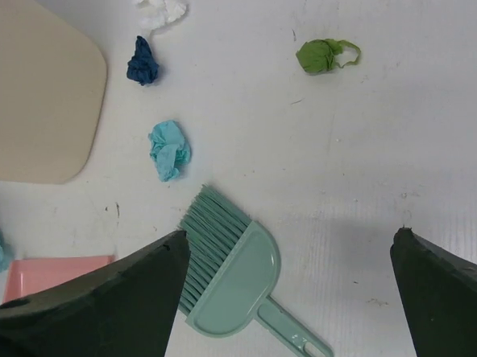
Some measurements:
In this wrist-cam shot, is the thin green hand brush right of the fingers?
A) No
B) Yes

A

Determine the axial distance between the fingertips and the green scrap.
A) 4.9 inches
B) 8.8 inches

B

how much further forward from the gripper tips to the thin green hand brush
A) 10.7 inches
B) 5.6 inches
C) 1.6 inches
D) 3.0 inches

D

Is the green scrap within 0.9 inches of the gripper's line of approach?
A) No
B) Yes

A

